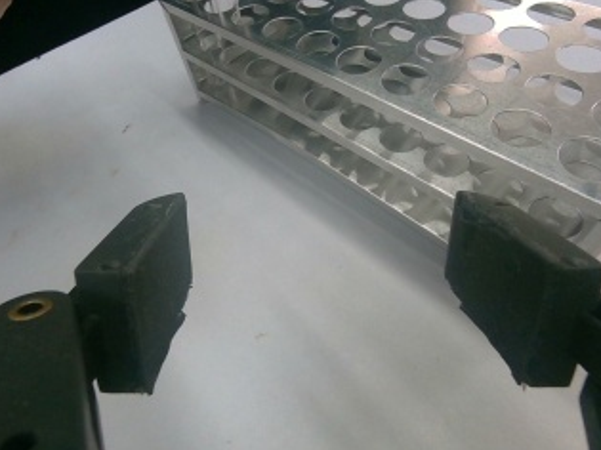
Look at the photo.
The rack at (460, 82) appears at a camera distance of 6.2 inches.
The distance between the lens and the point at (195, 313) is 7.7 inches.
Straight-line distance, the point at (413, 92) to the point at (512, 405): 4.9 inches.
